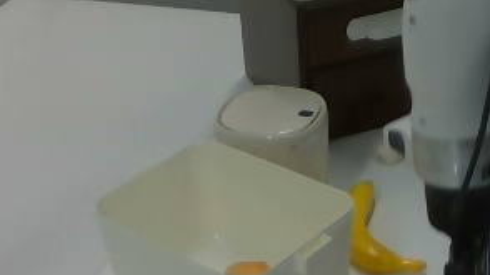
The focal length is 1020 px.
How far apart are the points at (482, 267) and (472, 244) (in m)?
0.03
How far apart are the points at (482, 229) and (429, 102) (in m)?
0.13
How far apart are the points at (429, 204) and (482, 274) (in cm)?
8.2
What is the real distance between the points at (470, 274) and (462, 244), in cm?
3.4
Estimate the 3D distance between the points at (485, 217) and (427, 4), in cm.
20.2
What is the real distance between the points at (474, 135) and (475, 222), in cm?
8.8
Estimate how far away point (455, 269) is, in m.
0.89
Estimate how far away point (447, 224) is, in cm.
90.5
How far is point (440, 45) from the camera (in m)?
0.80
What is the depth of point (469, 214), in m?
0.89
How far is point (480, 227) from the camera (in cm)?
89.9
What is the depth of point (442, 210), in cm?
90.0
